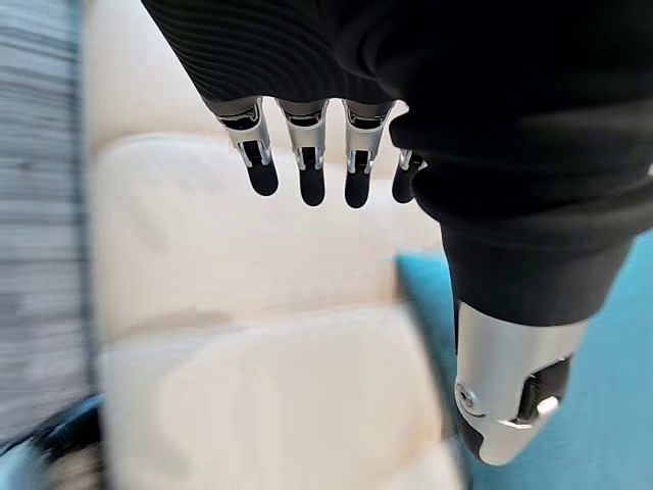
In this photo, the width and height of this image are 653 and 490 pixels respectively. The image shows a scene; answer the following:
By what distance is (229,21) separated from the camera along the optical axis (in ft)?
0.218

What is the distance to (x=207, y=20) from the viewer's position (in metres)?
0.067

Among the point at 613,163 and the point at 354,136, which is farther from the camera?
the point at 354,136

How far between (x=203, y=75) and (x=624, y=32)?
8.9 centimetres

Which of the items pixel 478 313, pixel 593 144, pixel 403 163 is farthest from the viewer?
pixel 403 163

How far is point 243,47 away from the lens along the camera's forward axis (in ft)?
0.239

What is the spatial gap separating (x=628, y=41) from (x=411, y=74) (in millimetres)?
28

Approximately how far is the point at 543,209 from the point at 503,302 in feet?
0.065

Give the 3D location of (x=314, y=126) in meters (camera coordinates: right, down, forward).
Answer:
(-0.009, -0.065, 0.151)

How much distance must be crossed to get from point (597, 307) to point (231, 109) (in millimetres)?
123

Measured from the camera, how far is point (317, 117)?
14.7 cm

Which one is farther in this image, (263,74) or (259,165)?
(259,165)

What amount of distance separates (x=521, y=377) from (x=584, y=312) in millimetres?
20

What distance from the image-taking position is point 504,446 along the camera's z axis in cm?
9.3

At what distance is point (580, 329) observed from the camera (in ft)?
0.207

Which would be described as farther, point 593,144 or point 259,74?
point 259,74

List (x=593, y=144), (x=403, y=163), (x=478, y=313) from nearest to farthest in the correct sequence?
(x=593, y=144) → (x=478, y=313) → (x=403, y=163)

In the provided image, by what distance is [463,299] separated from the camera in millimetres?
69

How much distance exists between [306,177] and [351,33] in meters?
0.138

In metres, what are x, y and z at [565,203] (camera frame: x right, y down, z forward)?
(0.035, -0.009, 0.049)

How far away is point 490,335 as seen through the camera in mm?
68

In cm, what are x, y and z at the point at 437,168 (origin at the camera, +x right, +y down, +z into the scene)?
(2.0, -1.8, 6.1)

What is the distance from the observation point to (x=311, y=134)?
157mm
